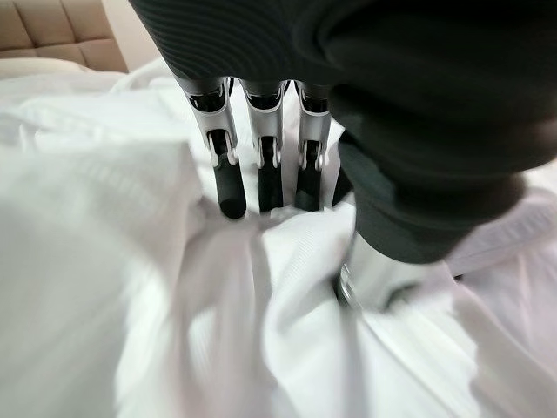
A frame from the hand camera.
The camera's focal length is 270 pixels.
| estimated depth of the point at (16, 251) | 101 mm. |
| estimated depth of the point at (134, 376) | 88 mm. |
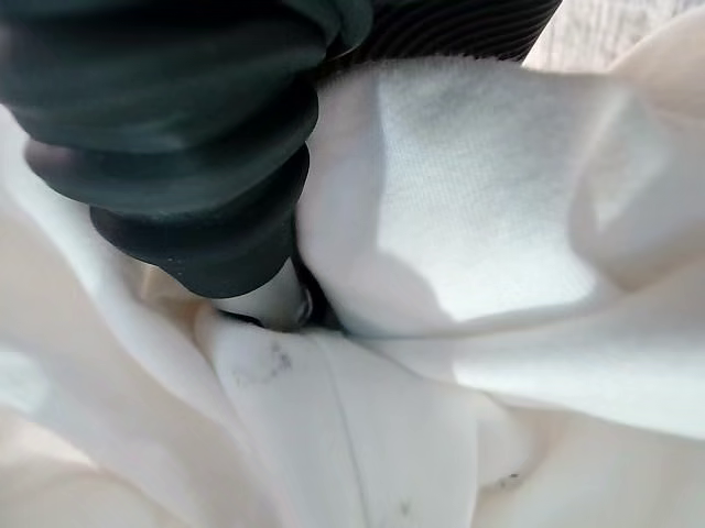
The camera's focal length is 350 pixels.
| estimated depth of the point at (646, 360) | 78 mm. |
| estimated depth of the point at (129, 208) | 55 mm. |
